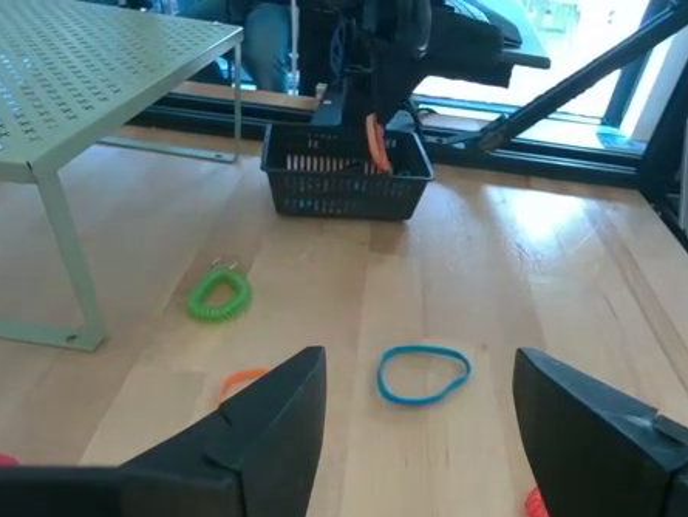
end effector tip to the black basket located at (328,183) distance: 35.9 centimeters
